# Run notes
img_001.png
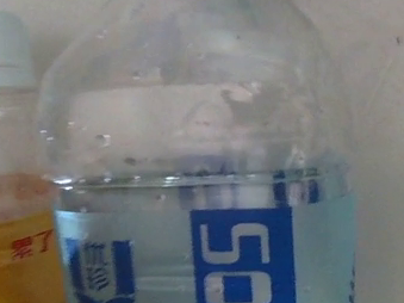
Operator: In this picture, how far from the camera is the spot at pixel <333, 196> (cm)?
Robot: approx. 7.0 centimetres
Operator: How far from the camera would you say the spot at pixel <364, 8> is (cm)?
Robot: approx. 11.3 centimetres
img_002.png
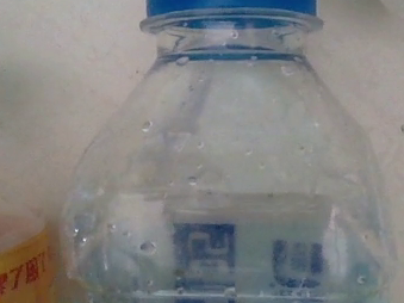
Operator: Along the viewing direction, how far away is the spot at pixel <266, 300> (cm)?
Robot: approx. 6.5 centimetres
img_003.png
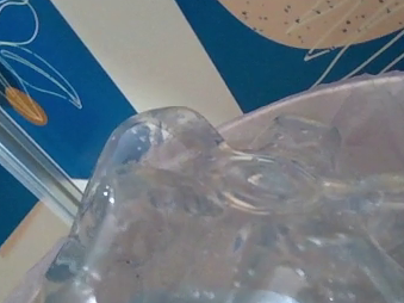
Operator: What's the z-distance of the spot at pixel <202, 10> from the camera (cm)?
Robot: approx. 31.4 centimetres
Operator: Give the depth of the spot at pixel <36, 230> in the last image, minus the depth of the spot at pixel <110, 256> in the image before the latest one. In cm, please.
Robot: 61.4 centimetres
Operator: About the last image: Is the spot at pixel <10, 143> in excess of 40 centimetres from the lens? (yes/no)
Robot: yes
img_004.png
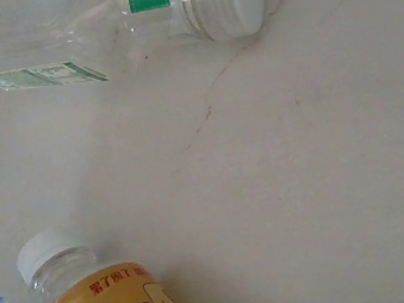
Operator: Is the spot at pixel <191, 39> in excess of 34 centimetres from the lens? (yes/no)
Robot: no
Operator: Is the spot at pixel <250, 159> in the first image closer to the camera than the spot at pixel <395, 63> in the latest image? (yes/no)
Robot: yes
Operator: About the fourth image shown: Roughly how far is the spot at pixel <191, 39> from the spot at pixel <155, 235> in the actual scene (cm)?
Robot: approx. 9.2 centimetres
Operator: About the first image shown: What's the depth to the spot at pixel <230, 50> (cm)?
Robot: approx. 7.7 centimetres
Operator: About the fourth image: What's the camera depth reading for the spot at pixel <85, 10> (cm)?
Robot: approx. 20.5 centimetres
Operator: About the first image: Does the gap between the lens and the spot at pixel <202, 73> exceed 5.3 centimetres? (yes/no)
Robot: yes
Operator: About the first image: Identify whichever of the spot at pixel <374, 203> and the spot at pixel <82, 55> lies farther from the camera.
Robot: the spot at pixel <374, 203>
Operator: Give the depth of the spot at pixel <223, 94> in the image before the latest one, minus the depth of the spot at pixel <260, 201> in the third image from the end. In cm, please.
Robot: 30.0 centimetres
